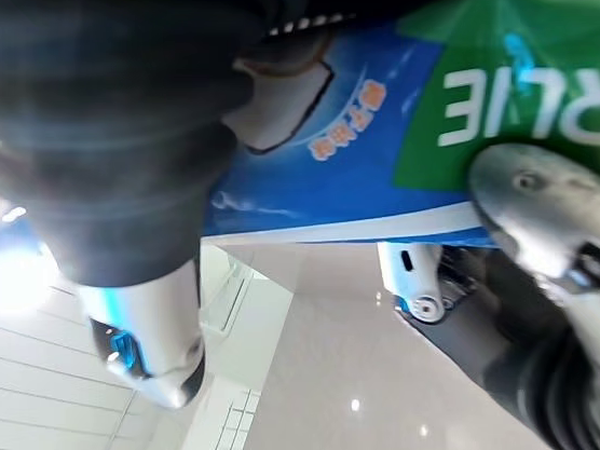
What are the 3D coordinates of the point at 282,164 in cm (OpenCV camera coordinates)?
(-0.6, -2.0, 11.2)

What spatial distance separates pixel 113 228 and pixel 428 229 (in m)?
0.087

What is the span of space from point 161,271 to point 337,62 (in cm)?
7.0

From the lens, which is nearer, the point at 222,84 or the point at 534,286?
the point at 222,84

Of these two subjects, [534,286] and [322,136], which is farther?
[534,286]

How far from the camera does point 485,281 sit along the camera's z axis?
214 millimetres

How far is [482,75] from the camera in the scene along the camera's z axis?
92 mm

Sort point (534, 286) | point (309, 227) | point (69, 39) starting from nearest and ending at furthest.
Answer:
point (69, 39), point (309, 227), point (534, 286)

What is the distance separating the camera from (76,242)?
0.066 m

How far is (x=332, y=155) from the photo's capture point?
0.109 m

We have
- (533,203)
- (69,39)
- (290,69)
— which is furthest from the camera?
(290,69)

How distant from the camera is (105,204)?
63mm

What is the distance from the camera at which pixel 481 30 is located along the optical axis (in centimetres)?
8.3

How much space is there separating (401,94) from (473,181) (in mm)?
31

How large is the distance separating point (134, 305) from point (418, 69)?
92 millimetres

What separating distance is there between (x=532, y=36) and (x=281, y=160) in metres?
0.072

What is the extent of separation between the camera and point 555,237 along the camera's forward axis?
2.71 inches

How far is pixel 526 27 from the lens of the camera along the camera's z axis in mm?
81

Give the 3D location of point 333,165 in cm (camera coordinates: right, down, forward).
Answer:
(1.1, -1.9, 10.9)

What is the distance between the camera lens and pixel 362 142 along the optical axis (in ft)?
0.347

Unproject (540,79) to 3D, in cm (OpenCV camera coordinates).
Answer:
(6.2, -3.7, 8.9)

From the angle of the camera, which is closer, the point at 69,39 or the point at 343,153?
the point at 69,39

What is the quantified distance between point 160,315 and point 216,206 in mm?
43
